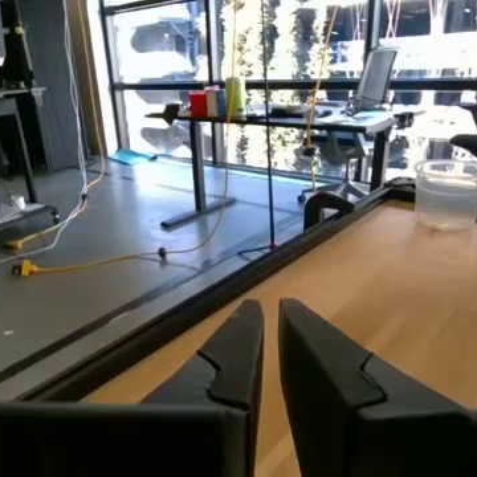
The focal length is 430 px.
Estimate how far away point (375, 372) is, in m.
0.066
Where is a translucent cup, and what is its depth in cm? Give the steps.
Pixel: (451, 186)
Edges: (454, 160), (454, 229)
Size in pixels = 229 - 160 = 69 px
Physical size ≈ 10.4 cm
Distance = focal length × physical size / size in pixels = 430 × 10.4 / 69 = 64.8 cm
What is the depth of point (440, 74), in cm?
269.5
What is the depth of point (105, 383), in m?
0.364
